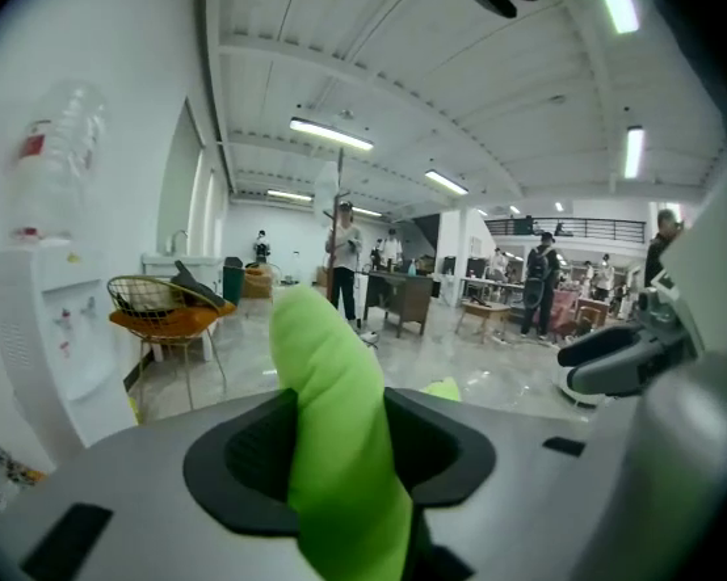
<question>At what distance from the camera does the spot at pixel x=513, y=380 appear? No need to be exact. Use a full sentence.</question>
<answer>The camera is separated from the spot at pixel x=513, y=380 by 1.5 m.</answer>
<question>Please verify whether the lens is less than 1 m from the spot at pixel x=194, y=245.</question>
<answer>No</answer>
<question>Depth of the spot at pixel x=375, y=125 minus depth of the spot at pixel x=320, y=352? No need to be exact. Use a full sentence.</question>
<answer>Along the optical axis, the spot at pixel x=375, y=125 is offset behind the spot at pixel x=320, y=352 by 2.4 m.</answer>
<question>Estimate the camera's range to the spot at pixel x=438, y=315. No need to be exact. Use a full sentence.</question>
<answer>The spot at pixel x=438, y=315 has a depth from the camera of 3.9 m.</answer>
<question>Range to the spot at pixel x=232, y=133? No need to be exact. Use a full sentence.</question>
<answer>From the lens, the spot at pixel x=232, y=133 is about 2.4 m away.</answer>
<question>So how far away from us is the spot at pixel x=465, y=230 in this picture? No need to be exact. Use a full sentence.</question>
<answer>The spot at pixel x=465, y=230 has a depth from the camera of 5.0 m.</answer>
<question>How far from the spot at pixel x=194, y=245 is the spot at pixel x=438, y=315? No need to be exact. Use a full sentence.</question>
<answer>Measured in 3D, the distance from the spot at pixel x=438, y=315 to the spot at pixel x=194, y=245 is 4.5 m.</answer>
